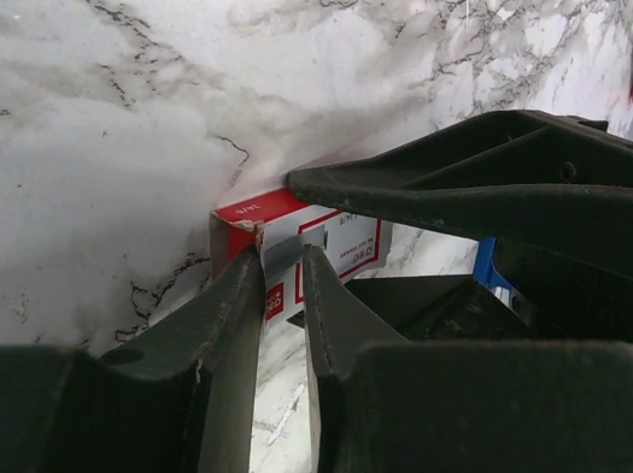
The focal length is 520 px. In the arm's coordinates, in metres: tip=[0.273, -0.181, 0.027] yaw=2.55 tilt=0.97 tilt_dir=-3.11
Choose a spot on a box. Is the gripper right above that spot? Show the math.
Box: pixel (275, 223)
Where the gripper would land: (279, 254)
Offset right in the picture ≈ -0.001 m
Offset up in the picture ≈ 0.010 m
Picture right, in the arm's axes = (cos(yaw), sin(yaw)) = (cos(2.55), sin(2.55)) = (-0.830, 0.558)
Picture up, in the arm's axes = (-sin(yaw), cos(yaw)) = (-0.558, -0.830)
Move = offset right * picture right + offset up * picture up = -0.001 * (-0.830, 0.558) + 0.010 * (-0.558, -0.830) = (-0.005, -0.009) m
Goal = tip + move = (0.273, -0.181) + (-0.005, -0.009) = (0.268, -0.190) m
Length of the move = sqrt((-0.005)^2 + (-0.009)^2) = 0.010 m
Lined up (within 0.02 m)? 0.010 < 0.02, so yes
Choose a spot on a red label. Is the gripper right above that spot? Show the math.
Red label: pixel (275, 295)
Where the gripper would land: (279, 254)
Offset right in the picture ≈ -0.001 m
Offset up in the picture ≈ -0.013 m
Picture right, in the arm's axes = (cos(yaw), sin(yaw)) = (cos(2.55), sin(2.55)) = (-0.830, 0.558)
Picture up, in the arm's axes = (-sin(yaw), cos(yaw)) = (-0.558, -0.830)
Move = offset right * picture right + offset up * picture up = -0.001 * (-0.830, 0.558) + (-0.013) * (-0.558, -0.830) = (0.008, 0.010) m
Goal = tip + move = (0.273, -0.181) + (0.008, 0.010) = (0.281, -0.171) m
Length of the move = sqrt(0.008^2 + 0.010^2) = 0.013 m
Lined up (within 0.02 m)? 0.013 < 0.02, so yes
